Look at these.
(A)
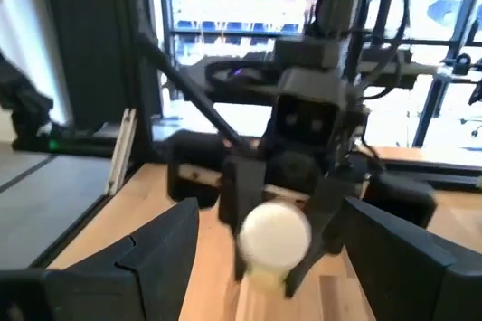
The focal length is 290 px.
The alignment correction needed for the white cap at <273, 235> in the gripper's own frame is 0.0 inches to the right and 0.4 inches down.
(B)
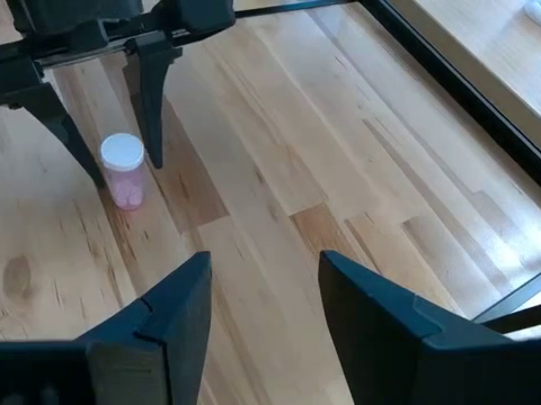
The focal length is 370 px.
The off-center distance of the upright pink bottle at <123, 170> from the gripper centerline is 3.2 inches to the left.
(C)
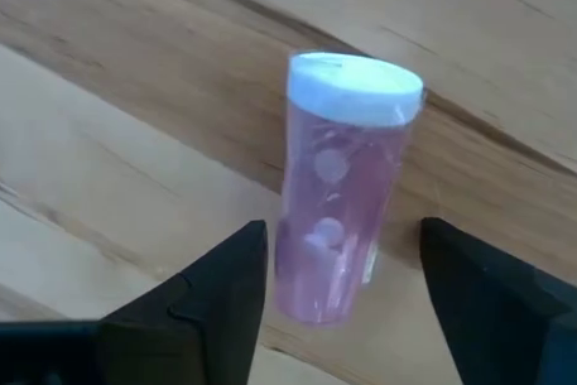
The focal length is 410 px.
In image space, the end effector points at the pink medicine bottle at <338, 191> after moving up.
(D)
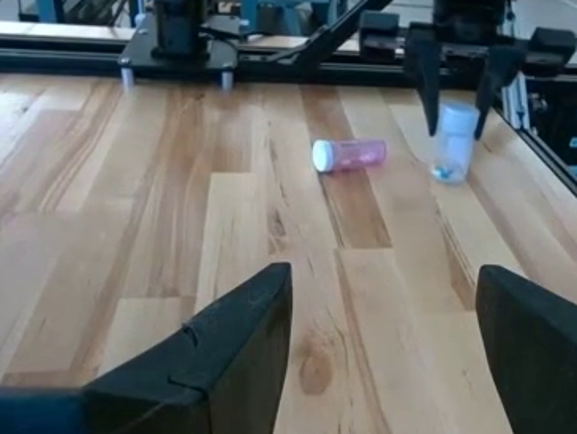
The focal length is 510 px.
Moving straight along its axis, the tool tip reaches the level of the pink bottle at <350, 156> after 13.1 inches.
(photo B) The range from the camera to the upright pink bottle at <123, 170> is 9.0 inches.
